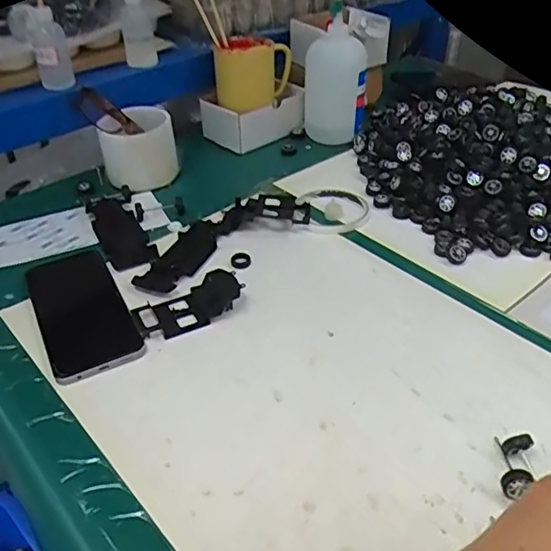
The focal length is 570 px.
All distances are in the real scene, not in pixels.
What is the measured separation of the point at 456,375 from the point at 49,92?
558 millimetres

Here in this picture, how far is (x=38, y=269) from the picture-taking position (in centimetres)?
56.3

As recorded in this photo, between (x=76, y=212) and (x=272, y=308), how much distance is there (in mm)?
284

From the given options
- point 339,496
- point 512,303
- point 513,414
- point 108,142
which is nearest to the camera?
point 339,496

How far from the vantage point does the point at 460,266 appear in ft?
1.838

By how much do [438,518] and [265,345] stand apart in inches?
7.34

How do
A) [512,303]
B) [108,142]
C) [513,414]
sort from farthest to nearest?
[108,142] > [512,303] > [513,414]

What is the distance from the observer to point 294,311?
501 millimetres

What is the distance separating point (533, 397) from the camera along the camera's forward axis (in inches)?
16.83

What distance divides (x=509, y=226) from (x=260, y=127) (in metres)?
0.349

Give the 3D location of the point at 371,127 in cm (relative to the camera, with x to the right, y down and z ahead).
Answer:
(13.4, -20.6, 78.9)

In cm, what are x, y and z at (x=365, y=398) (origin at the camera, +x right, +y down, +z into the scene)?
(6.8, 9.3, 43.2)

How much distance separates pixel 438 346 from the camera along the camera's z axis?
46.4 cm

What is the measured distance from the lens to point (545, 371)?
444 mm

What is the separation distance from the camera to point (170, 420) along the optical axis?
41.4 centimetres

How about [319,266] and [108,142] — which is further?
[108,142]

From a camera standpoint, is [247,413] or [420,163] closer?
[247,413]

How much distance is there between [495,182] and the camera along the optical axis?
60.0cm

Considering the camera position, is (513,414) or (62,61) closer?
(513,414)

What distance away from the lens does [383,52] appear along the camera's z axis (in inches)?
32.43

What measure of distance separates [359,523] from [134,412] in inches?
7.04

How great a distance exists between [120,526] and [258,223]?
0.339m

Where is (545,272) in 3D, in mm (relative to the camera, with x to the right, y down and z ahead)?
(261, -3, 548)
